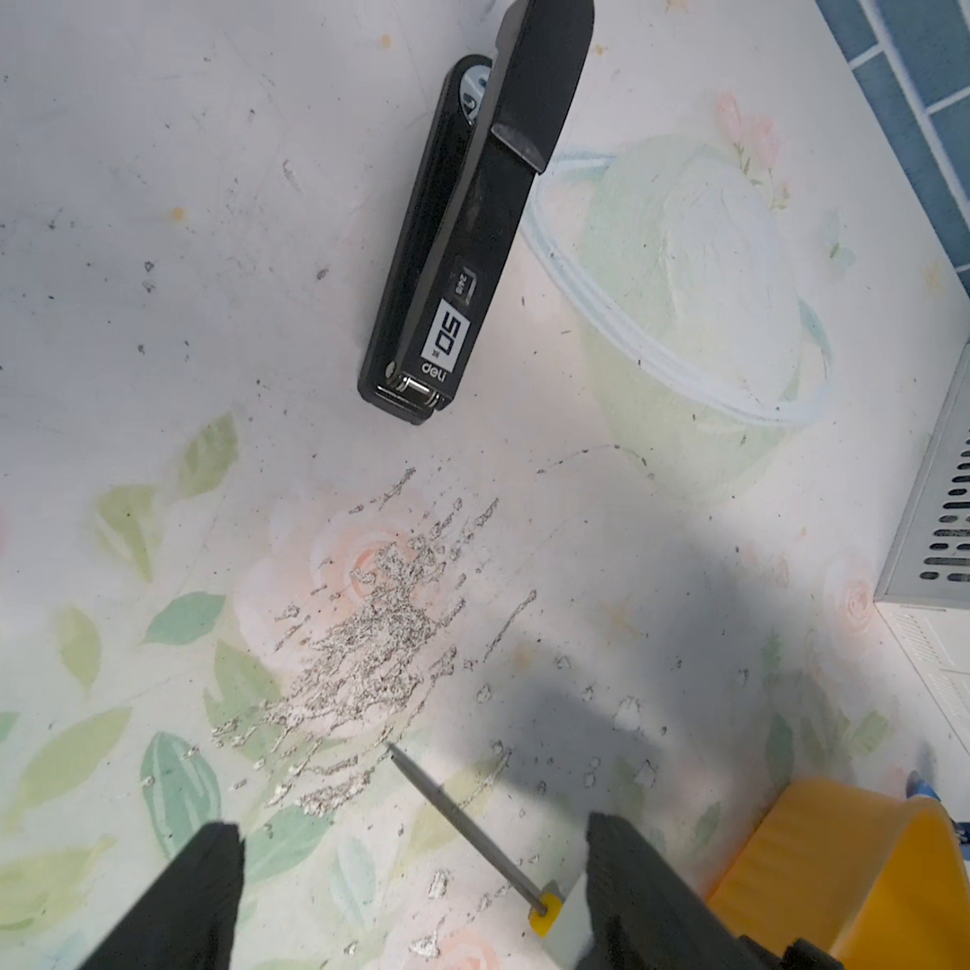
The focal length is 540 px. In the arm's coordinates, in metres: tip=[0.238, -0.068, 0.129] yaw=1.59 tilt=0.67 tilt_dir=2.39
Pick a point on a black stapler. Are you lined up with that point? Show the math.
Black stapler: pixel (503, 109)
Where the gripper would land if lowered straight down: (259, 656)
Error right in the picture ≈ 0.069 m
Error up in the picture ≈ 0.177 m
Picture right, in the arm's axes = (cos(yaw), sin(yaw)) = (cos(1.59), sin(1.59)) = (-0.019, 1.000)
Picture up, in the arm's axes = (-sin(yaw), cos(yaw)) = (-1.000, -0.019)
Move = error right × picture right + error up × picture up = 0.069 × (-0.019, 1.000) + 0.177 × (-1.000, -0.019) = (-0.178, 0.066) m
Target = tip + move = (0.238, -0.068) + (-0.178, 0.066) = (0.060, -0.002) m
Length of the move = √((-0.178)² + 0.066²) = 0.190 m
Lined up (within 0.02 m)? 0.190 ≥ 0.02, so no
